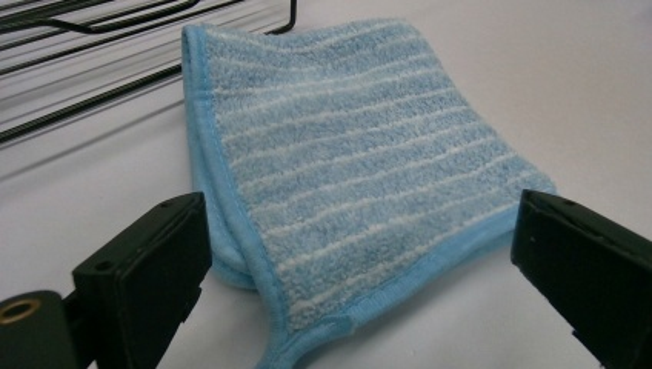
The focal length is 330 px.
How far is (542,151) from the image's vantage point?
0.194 m

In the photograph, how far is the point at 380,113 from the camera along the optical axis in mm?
174

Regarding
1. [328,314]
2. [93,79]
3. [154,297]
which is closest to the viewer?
[154,297]

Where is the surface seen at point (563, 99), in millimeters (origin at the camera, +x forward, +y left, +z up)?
(222, -159, 57)

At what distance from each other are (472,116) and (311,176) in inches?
3.77

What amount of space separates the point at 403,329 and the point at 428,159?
0.077 metres

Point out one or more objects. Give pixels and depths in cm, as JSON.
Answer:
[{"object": "towel", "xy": [346, 168], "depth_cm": 15.2}]

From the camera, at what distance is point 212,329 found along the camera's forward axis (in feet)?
0.422

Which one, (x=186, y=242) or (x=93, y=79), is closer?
(x=186, y=242)

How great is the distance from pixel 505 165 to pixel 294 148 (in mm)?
99

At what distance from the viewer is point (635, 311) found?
0.063m

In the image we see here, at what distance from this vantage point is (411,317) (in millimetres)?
137

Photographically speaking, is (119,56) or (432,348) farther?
(119,56)

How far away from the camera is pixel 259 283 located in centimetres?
12.1

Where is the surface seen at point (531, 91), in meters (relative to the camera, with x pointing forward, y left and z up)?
(0.224, -0.138, 0.063)

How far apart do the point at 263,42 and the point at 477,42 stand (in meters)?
0.169

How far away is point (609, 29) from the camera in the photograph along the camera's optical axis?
276mm

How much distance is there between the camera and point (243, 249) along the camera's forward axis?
0.128 m
